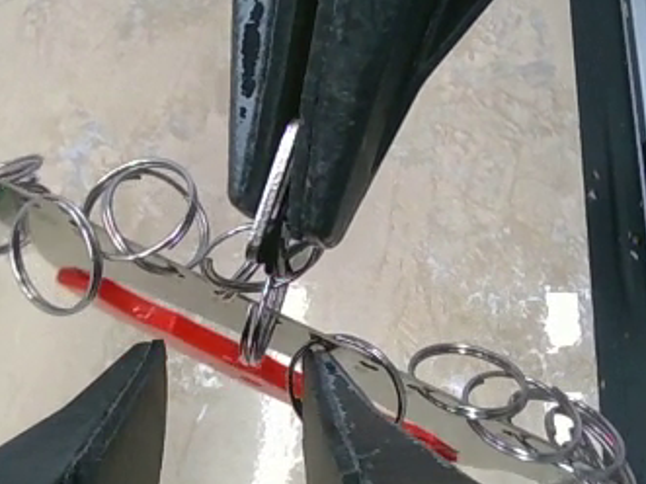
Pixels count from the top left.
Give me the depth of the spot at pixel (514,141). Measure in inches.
Roughly 20.2 inches.
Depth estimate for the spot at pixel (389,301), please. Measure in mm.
Roughly 471 millimeters.
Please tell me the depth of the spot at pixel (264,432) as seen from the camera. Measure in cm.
Roughly 44.3 centimeters.
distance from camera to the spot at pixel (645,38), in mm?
Roughly 536 millimeters.
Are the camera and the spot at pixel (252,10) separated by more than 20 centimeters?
No.
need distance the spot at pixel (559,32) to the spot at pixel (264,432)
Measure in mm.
Roughly 345 millimeters.
